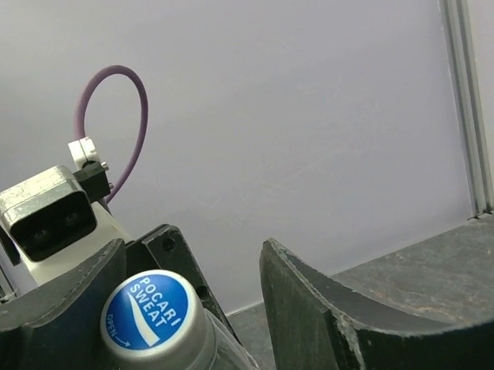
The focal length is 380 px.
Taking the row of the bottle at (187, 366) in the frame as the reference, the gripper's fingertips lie above it.
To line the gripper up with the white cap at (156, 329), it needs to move 0.009 metres to the left.
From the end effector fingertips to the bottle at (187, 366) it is 0.057 metres.
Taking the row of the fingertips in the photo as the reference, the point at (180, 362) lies below it.
